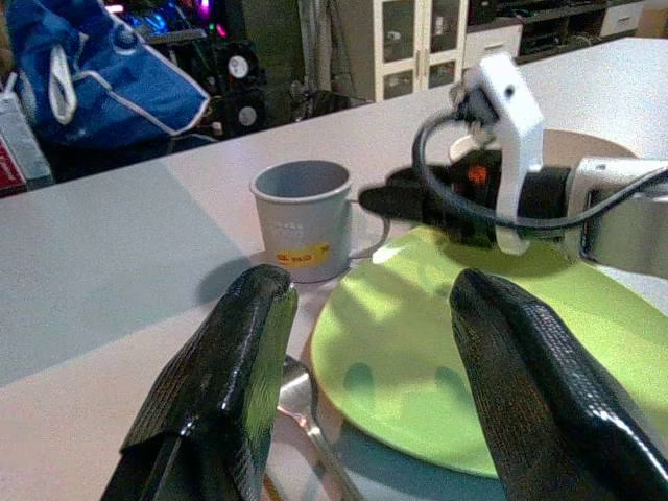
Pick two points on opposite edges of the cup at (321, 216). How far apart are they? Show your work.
Physical span ≈ 9.9 cm
Endpoints: (308, 160), (336, 275)
Span in the image = √((336 − 308)² + (275 − 160)²) = 118 px
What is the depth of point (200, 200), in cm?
49.4
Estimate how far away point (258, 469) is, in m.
0.072
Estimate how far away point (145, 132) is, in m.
0.715
